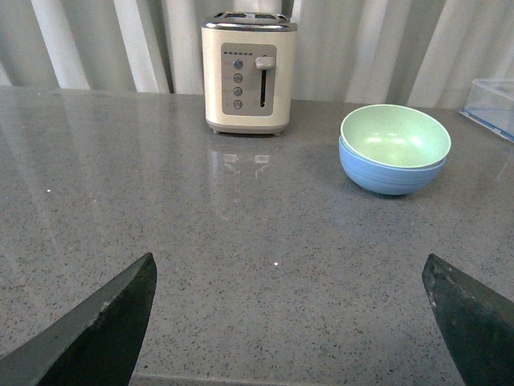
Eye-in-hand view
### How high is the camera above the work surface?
8.7 inches

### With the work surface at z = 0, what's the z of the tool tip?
5.8 inches

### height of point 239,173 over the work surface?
0.0 inches

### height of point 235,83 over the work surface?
3.9 inches

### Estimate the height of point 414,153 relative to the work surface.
1.5 inches

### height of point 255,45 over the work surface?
6.1 inches

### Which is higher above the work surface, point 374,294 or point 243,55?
point 243,55

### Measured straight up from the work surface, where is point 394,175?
1.6 inches

